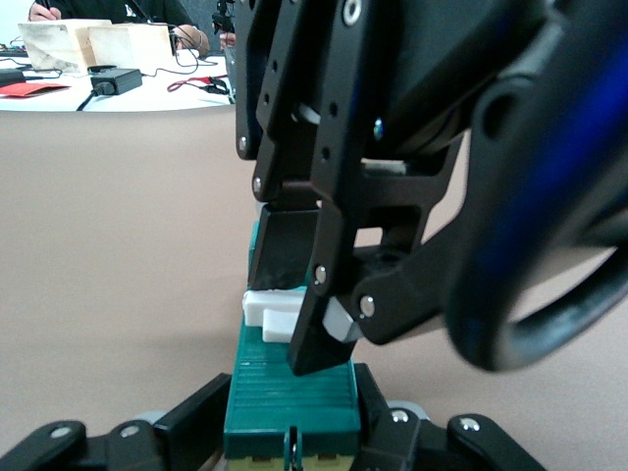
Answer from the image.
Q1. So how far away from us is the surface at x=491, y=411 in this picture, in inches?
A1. about 6.0 in

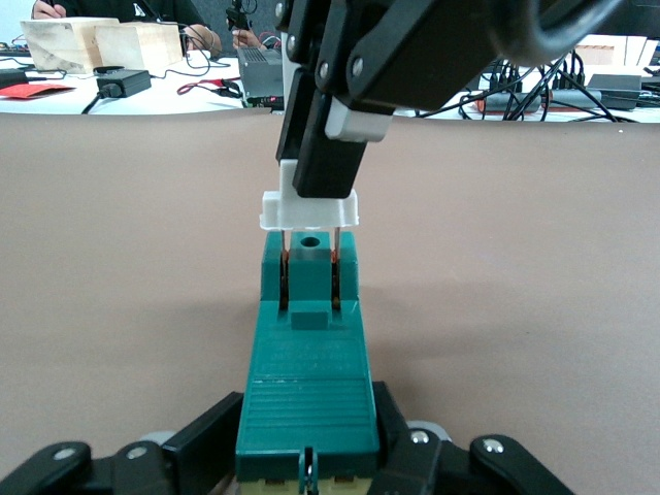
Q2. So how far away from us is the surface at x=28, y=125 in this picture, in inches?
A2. about 19.4 in

